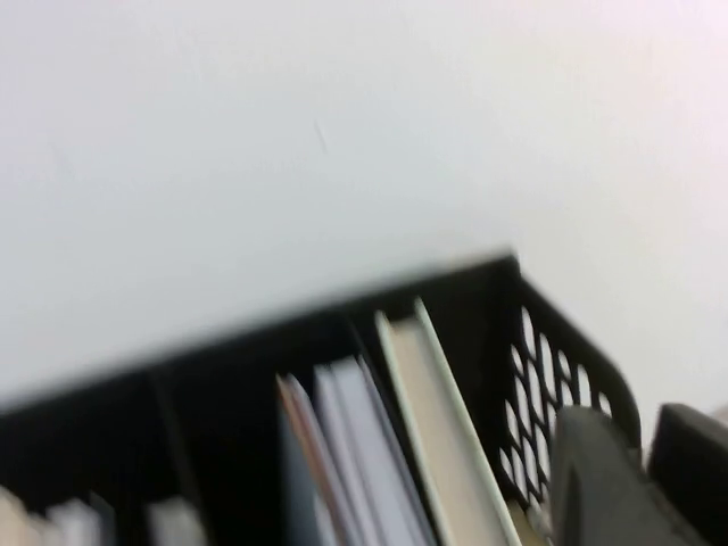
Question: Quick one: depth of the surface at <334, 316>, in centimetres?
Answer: 32.1cm, roughly.

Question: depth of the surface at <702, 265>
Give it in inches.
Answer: The depth is 19.1in.

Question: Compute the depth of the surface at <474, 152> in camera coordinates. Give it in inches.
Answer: I'd say 12.8in.

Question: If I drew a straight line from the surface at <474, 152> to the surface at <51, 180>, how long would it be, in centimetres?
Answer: It's about 18.4cm.

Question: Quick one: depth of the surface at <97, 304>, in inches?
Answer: The depth is 10.9in.

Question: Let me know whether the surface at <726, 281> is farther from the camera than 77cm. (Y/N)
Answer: N

